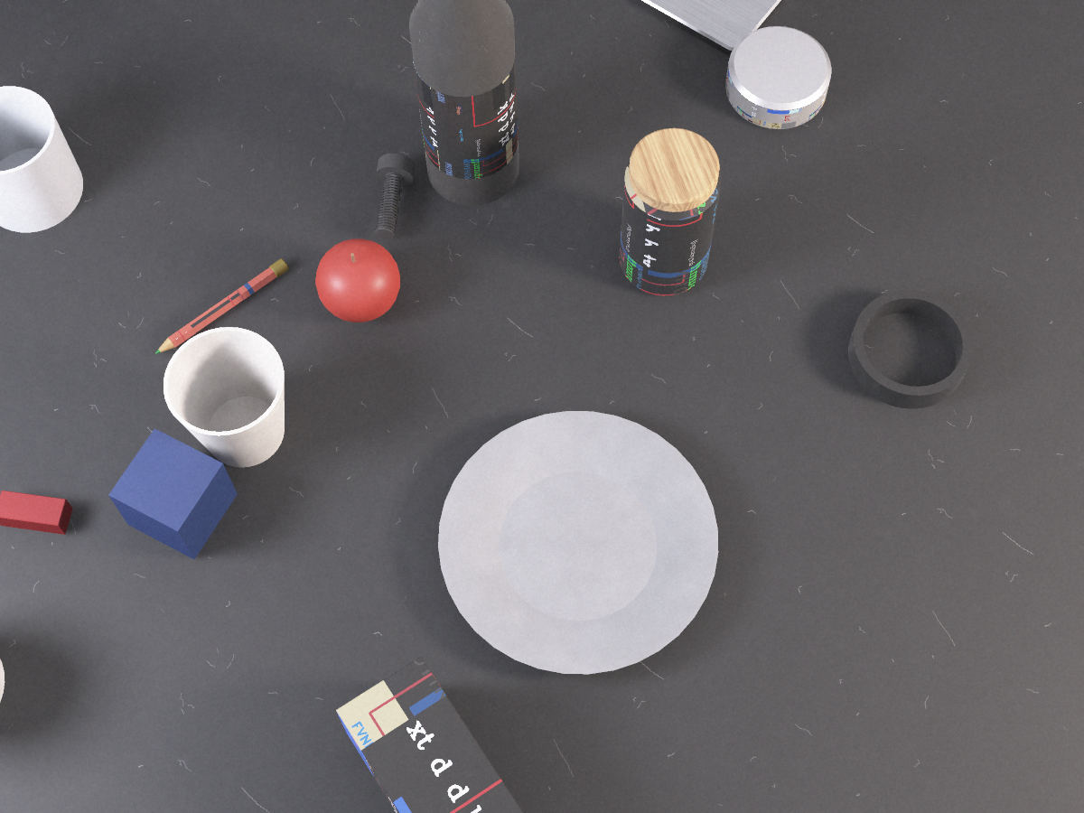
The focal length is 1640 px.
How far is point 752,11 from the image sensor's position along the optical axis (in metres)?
1.409

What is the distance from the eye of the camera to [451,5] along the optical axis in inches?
45.00

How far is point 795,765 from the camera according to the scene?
1148 millimetres

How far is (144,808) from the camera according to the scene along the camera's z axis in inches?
44.81

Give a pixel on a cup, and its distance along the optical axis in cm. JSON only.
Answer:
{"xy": [228, 394], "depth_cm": 126.0}

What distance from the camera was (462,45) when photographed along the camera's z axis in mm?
1163

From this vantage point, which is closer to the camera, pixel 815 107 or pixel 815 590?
pixel 815 590

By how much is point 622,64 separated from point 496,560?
460mm

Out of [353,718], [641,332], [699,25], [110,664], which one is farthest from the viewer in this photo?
[699,25]

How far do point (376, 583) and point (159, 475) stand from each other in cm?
17.5

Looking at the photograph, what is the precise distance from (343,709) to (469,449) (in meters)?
0.244

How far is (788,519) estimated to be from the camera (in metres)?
1.225

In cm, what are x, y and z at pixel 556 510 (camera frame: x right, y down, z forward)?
(1.0, 7.8, 122.5)

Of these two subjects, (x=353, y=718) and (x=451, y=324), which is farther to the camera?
(x=451, y=324)

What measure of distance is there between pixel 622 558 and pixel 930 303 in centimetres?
31.6

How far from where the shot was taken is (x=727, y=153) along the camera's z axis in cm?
136.3

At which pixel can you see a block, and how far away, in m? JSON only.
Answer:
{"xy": [34, 512], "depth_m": 1.211}

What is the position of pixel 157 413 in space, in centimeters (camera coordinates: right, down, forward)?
(-29.6, 0.5, 126.6)

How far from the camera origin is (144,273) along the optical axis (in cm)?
131.9
